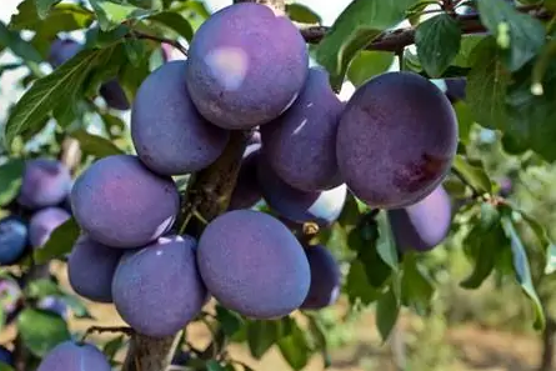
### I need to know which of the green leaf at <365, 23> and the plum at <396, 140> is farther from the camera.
That would be the plum.

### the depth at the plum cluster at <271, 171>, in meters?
That's 0.563 meters.

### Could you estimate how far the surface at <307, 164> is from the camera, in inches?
Approximately 20.4 inches.

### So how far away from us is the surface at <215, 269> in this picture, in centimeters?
Approximately 52.2 centimeters.

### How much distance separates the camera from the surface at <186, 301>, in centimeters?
53.3 centimeters, roughly.

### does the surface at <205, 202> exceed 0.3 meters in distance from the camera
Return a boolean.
True

